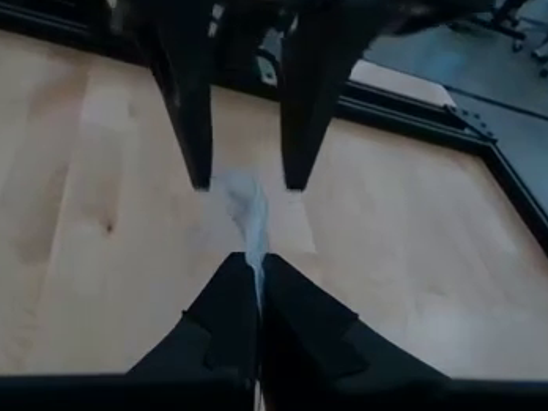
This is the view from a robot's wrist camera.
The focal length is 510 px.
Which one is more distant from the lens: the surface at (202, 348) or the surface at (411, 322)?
The surface at (411, 322)
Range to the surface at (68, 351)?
29 centimetres
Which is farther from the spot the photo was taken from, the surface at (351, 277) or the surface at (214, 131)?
The surface at (214, 131)
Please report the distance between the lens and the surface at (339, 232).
49 centimetres
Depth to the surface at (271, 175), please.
51 centimetres
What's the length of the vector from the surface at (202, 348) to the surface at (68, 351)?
26 centimetres
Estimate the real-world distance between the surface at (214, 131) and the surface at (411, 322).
25 centimetres
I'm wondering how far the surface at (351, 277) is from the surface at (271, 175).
13 centimetres
